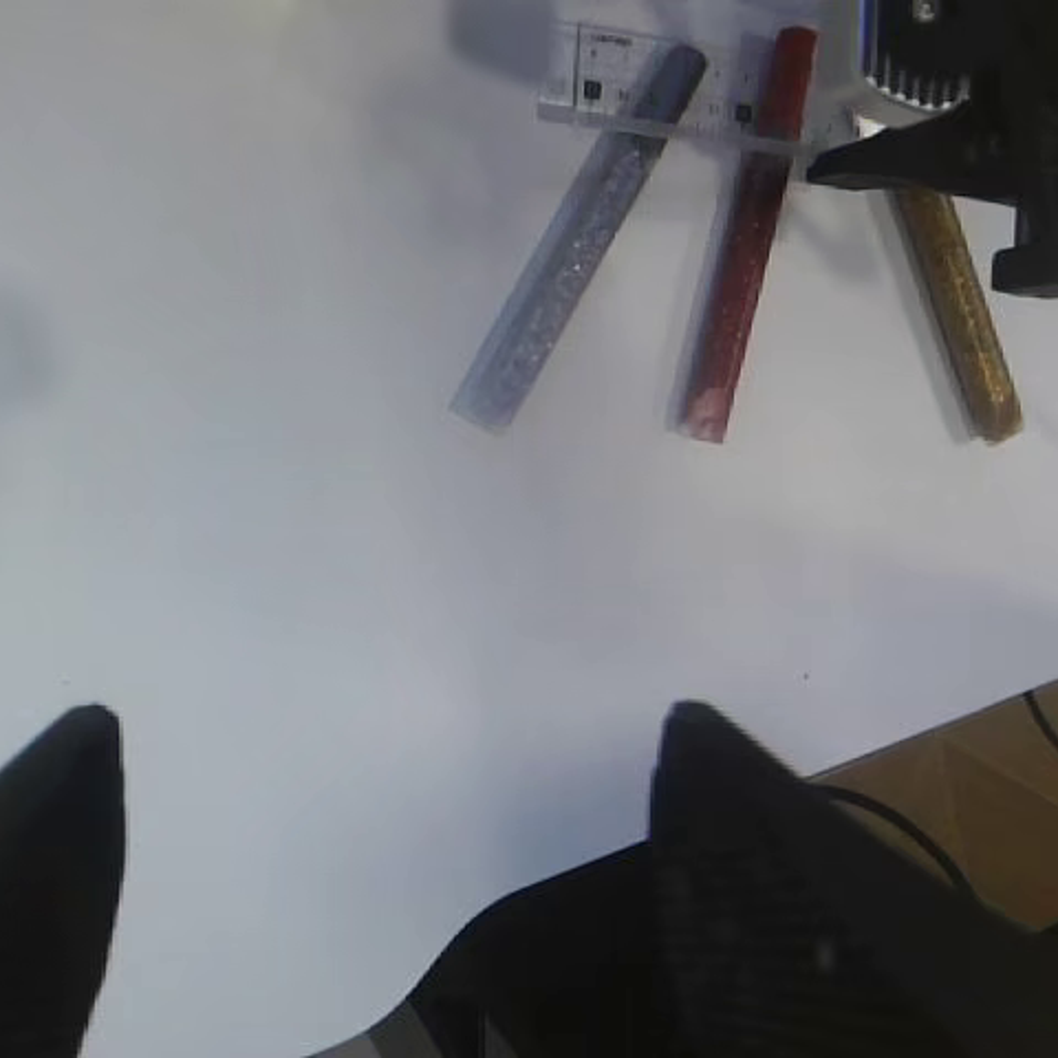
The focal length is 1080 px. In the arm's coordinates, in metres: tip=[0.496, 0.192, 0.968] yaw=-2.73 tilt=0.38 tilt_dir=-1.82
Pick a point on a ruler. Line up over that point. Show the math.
Ruler: pixel (598, 67)
Spot straight below the gripper: (217, 552)
Offset right in the image ≈ 0.116 m
Offset up in the image ≈ 0.147 m
Image right, in the arm's axes = (cos(yaw), sin(yaw)) = (cos(-2.73), sin(-2.73)) = (-0.916, -0.400)
Image up, in the arm's axes = (-sin(yaw), cos(yaw)) = (0.400, -0.916)
Move = offset right × image right + offset up × image up = 0.116 × (-0.916, -0.400) + 0.147 × (0.400, -0.916) = (-0.047, -0.181) m
New position = tip + move = (0.496, 0.192) + (-0.047, -0.181) = (0.449, 0.011) m
Distance to move = √((-0.047)² + (-0.181)²) = 0.187 m
Lined up before moving (within 0.02 m)? 0.187 ≥ 0.02, so no
